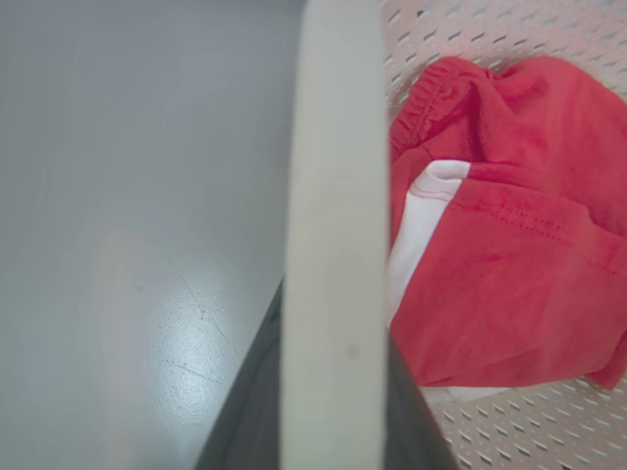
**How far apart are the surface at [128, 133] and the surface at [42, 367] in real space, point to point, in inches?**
approximately 8.7 inches

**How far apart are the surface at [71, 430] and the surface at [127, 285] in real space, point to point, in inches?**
approximately 4.8 inches

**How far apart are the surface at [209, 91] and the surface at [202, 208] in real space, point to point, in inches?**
approximately 4.7 inches

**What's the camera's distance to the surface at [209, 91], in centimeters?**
approximately 31.9 centimeters

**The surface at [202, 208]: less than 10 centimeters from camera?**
no

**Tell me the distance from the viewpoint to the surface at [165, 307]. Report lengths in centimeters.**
approximately 31.7 centimeters

